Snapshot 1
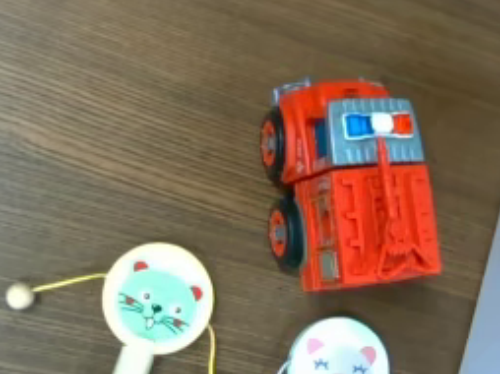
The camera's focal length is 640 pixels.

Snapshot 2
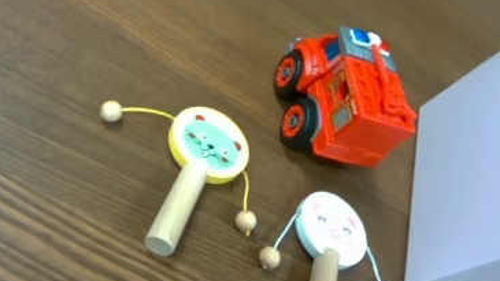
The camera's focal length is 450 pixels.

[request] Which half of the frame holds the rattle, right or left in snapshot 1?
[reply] Right
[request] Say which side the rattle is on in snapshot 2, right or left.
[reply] Right
